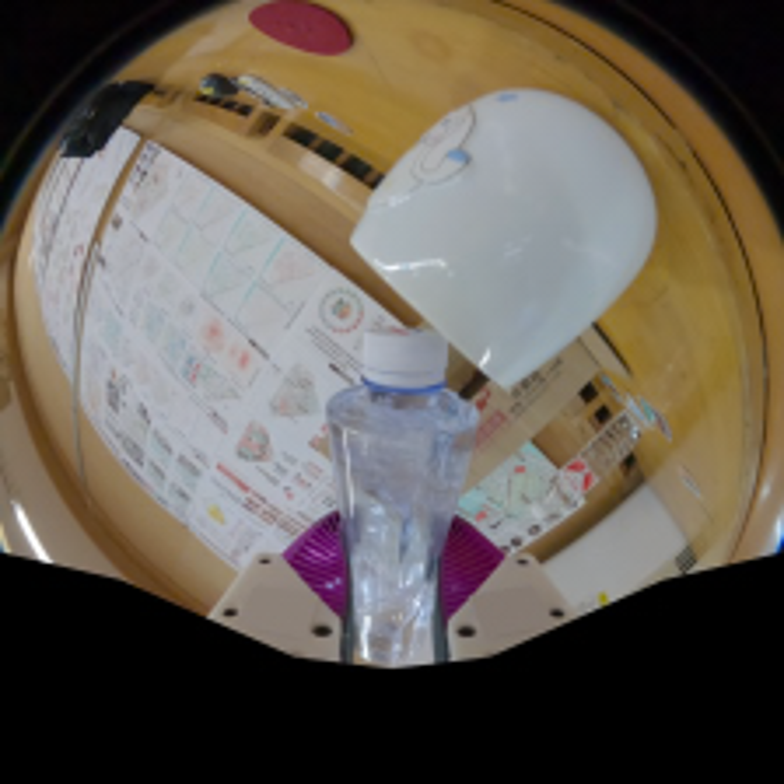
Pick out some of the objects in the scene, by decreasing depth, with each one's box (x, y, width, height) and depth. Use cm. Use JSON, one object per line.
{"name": "printed paper poster", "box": [458, 441, 98, 112], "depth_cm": 71.5}
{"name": "printed paper poster", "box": [80, 144, 319, 423], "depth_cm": 62.2}
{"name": "white ceramic mug", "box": [350, 88, 308, 300], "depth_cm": 6.6}

